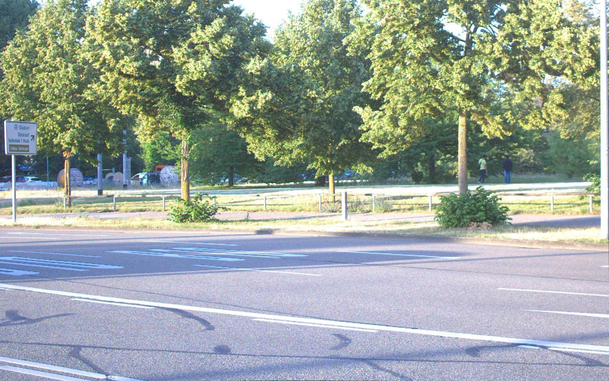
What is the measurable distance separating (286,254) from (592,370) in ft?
43.4

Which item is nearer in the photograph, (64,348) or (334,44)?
(64,348)

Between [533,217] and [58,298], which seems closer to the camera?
[58,298]

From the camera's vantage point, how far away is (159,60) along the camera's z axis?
3287 cm

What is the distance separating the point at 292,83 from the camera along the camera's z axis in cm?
3440

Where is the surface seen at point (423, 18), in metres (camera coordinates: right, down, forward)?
(2.93, -4.04, 26.35)

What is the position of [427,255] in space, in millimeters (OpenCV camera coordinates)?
(2411, 1323, 20948)

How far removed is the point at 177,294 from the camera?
13893mm

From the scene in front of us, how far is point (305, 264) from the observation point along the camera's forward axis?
740 inches

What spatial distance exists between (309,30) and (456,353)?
32.4 m

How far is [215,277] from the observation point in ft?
53.5

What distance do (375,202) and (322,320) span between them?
1204 inches

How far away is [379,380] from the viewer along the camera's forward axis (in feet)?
26.1

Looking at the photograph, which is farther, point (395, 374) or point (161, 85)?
point (161, 85)

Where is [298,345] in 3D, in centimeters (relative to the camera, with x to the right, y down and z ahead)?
(-3, 141, 968)

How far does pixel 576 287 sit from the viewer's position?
15.1 metres

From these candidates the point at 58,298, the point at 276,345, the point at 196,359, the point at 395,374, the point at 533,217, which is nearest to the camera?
the point at 395,374

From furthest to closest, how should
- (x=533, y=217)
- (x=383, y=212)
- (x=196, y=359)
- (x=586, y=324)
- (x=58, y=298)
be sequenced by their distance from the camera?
(x=383, y=212)
(x=533, y=217)
(x=58, y=298)
(x=586, y=324)
(x=196, y=359)

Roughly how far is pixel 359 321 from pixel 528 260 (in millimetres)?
8951

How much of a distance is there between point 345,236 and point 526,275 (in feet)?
36.0

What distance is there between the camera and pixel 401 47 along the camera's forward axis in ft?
91.4

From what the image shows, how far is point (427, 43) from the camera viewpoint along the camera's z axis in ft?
87.3

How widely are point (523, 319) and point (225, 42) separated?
22922 mm
